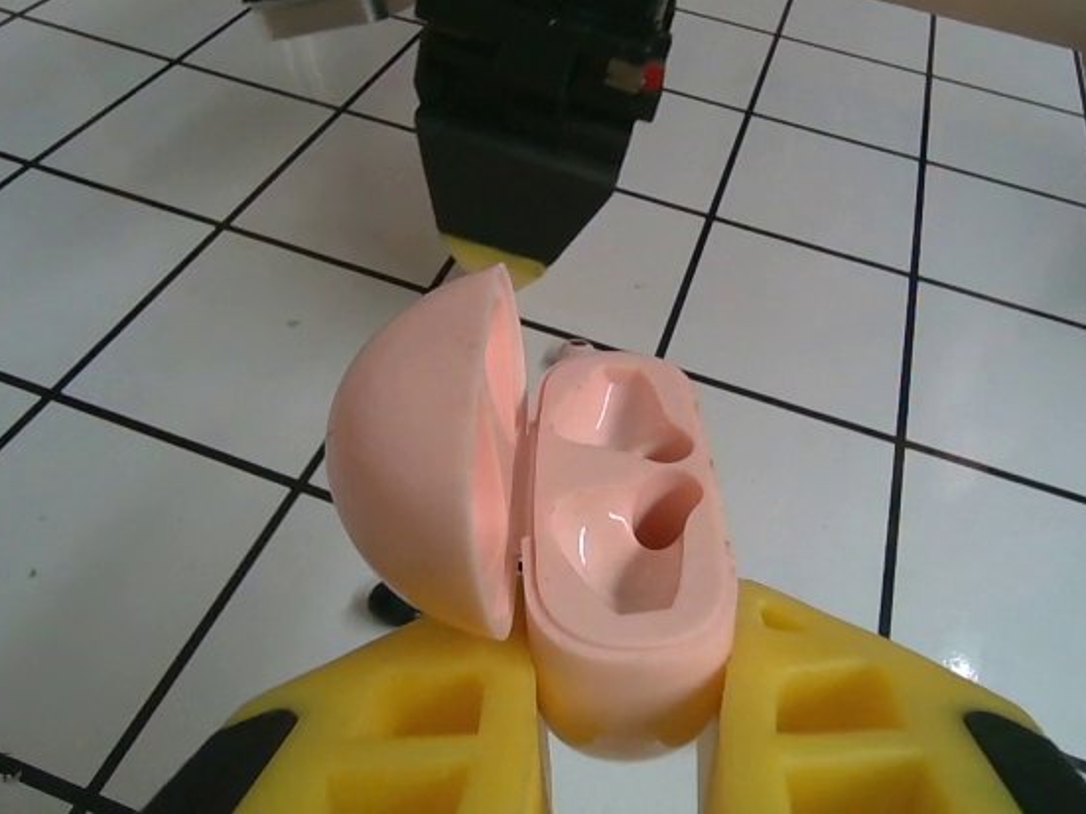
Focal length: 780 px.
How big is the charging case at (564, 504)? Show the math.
Real span: about 4.4 cm
Edge pixels: (375, 335), (729, 651)
Span in the image = sqrt((729 - 375)^2 + (651 - 335)^2) = 475 px
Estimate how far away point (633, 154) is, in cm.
40.7
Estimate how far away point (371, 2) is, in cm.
22.7
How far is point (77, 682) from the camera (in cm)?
21.8
